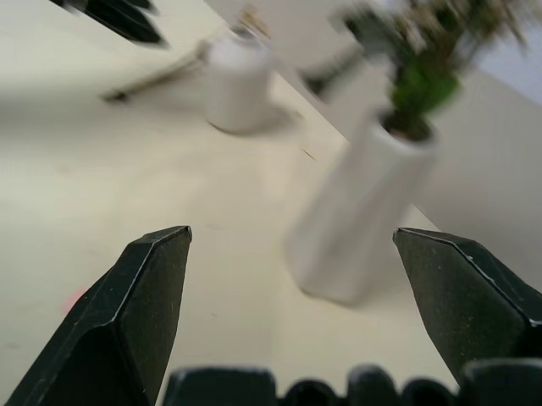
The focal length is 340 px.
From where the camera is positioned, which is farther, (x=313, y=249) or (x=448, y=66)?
(x=313, y=249)

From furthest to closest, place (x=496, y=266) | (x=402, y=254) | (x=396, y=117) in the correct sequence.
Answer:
(x=396, y=117)
(x=402, y=254)
(x=496, y=266)

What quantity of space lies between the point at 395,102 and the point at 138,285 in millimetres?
159

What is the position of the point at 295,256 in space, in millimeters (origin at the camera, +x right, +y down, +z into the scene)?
(23, 43, 265)

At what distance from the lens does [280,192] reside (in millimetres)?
338

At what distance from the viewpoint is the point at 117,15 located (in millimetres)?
298

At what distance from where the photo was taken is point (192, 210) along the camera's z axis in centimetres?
30.2

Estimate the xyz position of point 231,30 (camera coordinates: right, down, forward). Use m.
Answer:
(-0.035, -0.171, 0.329)

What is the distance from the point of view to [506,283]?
6.4 centimetres

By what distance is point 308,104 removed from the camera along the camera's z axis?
0.445 metres

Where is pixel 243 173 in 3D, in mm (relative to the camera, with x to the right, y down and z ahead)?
(-24, -30, 344)

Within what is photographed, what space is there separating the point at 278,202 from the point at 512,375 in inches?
11.12

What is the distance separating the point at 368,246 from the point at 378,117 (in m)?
0.084

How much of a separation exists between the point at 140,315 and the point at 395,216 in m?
0.172

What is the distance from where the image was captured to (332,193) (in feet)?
0.710

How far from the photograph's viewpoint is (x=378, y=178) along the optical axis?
0.187m

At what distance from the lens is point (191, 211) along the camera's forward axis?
300 mm

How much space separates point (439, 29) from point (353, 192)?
0.093 m

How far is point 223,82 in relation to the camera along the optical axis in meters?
0.329

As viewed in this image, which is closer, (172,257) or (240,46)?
(172,257)

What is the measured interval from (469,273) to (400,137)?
4.85 inches

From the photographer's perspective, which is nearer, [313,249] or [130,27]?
[313,249]

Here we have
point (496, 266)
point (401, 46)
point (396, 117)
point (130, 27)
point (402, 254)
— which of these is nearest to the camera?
point (496, 266)
